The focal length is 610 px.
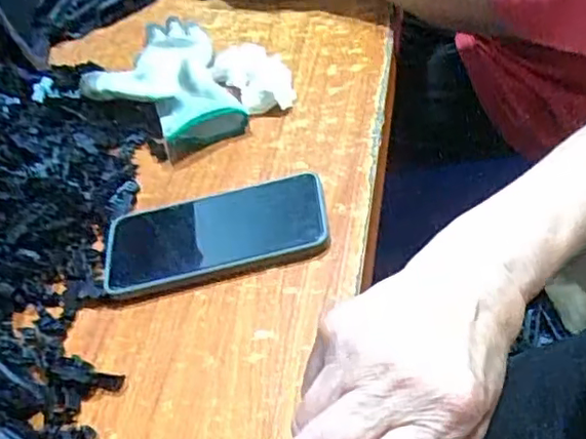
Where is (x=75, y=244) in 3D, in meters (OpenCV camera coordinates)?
(-0.164, 0.023, 0.520)

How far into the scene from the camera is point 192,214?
500mm

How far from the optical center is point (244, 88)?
59.6 centimetres

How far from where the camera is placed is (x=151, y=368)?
424 millimetres

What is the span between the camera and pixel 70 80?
2.184 ft

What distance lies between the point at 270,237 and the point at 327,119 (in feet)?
0.468

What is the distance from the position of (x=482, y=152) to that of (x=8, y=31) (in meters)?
0.541

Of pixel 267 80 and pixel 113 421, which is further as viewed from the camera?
pixel 267 80

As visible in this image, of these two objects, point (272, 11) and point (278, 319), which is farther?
point (272, 11)

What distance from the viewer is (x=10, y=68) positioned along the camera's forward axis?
682mm

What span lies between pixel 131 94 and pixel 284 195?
202 millimetres

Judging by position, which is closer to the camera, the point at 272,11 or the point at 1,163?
the point at 1,163

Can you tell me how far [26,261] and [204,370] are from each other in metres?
0.182

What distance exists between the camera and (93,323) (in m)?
0.471

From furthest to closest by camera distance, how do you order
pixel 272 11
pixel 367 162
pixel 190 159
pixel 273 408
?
pixel 272 11
pixel 190 159
pixel 367 162
pixel 273 408

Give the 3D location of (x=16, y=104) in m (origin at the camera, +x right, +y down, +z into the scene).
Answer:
(-0.236, -0.097, 0.616)

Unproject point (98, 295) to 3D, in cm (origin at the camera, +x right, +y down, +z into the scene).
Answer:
(-13.7, 5.8, 47.6)

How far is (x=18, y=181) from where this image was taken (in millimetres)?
539

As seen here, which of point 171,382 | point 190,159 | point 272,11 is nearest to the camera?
point 171,382

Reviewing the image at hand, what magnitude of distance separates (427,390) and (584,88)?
2.138 ft

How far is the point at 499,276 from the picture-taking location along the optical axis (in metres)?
0.267

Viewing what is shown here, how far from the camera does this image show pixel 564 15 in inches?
21.57

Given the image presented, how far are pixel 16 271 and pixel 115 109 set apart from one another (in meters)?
0.181
